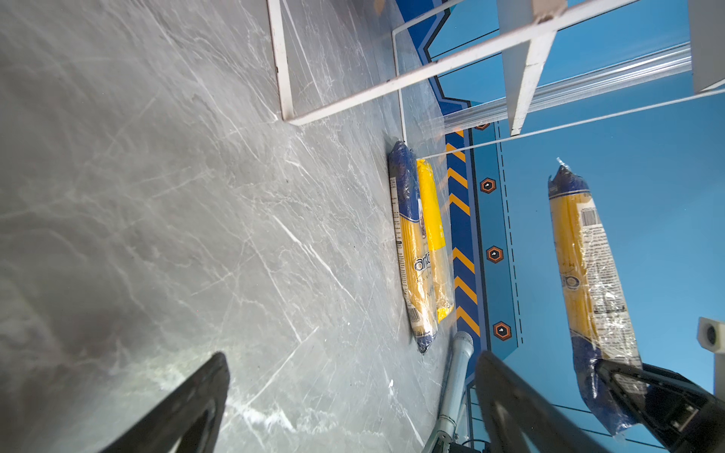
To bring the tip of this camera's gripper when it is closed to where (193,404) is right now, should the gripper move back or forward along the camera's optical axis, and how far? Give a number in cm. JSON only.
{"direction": "back", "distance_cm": 2.2}

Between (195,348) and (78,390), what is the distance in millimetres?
39

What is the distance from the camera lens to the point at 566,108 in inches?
28.24

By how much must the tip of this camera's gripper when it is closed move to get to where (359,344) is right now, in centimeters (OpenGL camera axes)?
(0.7, -6.2, -15.8)

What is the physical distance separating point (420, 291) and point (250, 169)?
0.277 metres

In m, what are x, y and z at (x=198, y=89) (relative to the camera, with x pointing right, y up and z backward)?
(-0.082, 0.066, -0.135)

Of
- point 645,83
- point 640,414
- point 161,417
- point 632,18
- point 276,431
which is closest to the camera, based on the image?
point 161,417

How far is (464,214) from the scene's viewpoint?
800 mm

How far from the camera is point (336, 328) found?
0.222 m

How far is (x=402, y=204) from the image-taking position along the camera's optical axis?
344 millimetres

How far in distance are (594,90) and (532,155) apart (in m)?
0.195

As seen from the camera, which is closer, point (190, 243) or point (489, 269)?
point (190, 243)

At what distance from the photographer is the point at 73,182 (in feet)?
0.303

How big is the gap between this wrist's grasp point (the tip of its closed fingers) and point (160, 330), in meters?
0.086

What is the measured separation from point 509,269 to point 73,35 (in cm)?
85.5

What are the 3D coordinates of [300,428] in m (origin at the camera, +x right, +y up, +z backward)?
(-0.037, -0.134, -0.177)

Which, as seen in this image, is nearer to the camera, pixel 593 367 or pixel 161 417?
pixel 161 417

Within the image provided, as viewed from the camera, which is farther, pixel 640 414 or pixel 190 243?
pixel 640 414

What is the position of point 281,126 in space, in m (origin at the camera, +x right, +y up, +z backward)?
(-0.053, 0.065, -0.185)

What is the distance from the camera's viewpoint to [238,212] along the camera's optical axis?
0.491 ft

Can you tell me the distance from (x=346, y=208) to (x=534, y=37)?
175mm

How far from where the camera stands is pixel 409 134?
0.465 meters

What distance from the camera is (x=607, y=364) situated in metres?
0.296

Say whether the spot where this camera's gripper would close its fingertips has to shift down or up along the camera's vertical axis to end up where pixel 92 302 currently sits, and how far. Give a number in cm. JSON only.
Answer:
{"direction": "up", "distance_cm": 2.3}

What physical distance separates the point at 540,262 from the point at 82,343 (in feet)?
2.801

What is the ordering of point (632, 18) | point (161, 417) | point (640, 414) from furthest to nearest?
point (632, 18), point (640, 414), point (161, 417)

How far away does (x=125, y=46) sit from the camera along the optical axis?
4.30 inches
